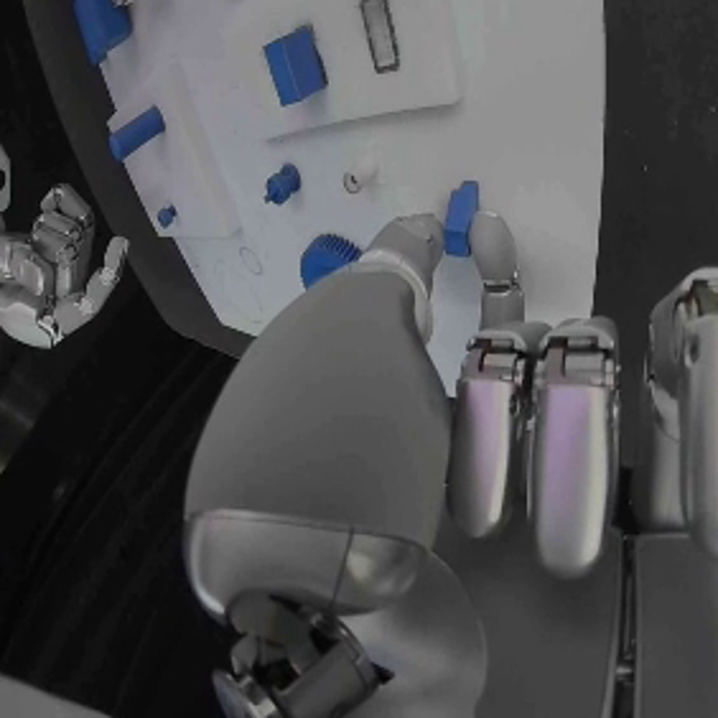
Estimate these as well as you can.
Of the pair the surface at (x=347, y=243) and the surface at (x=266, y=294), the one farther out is the surface at (x=266, y=294).
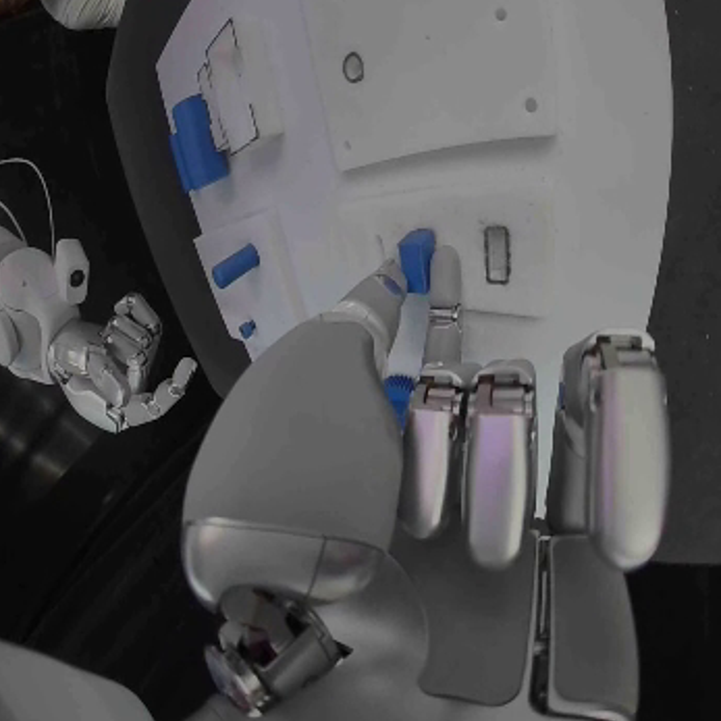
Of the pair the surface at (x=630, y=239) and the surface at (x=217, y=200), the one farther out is the surface at (x=217, y=200).
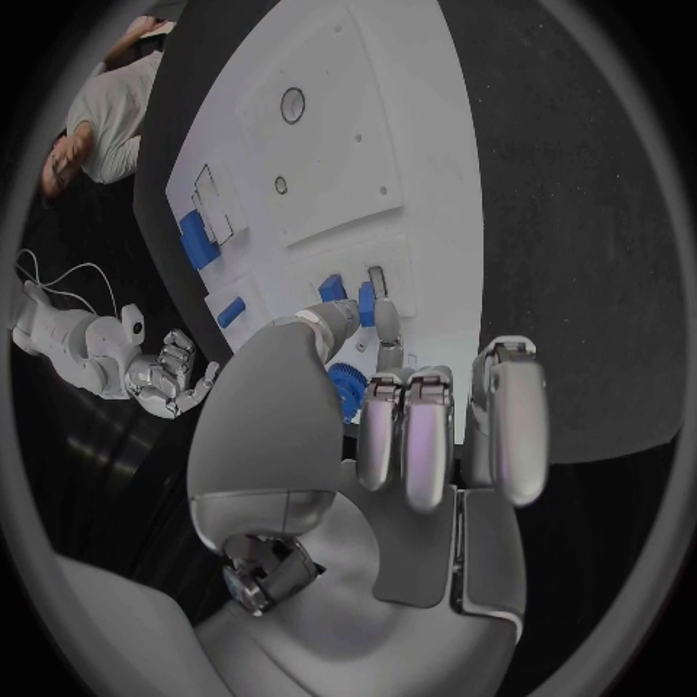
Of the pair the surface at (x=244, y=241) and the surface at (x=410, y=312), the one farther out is the surface at (x=244, y=241).
